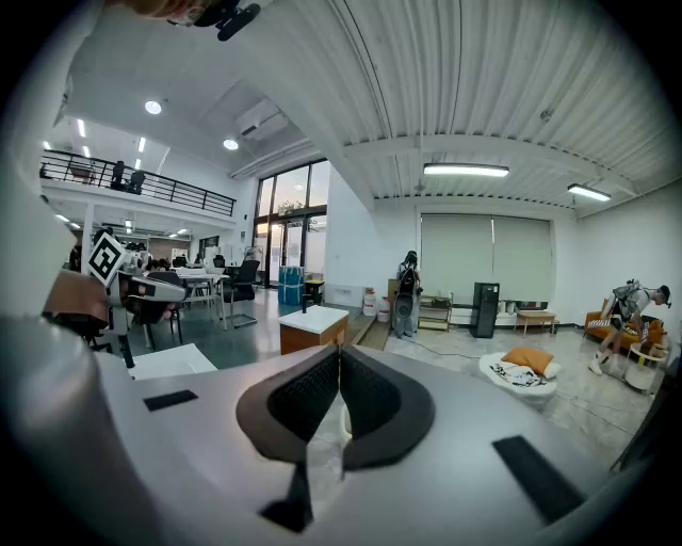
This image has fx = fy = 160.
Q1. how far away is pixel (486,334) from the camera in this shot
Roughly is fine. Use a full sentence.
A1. Pixel (486,334) has a depth from the camera of 231 cm.

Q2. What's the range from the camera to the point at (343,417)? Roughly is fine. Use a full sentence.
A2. In camera coordinates, the point at (343,417) has a depth of 73 cm.

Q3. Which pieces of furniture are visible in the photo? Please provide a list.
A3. Tables, chairs and a sofa

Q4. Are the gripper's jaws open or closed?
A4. Closed, with the tips together

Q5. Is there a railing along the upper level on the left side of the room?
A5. Yes

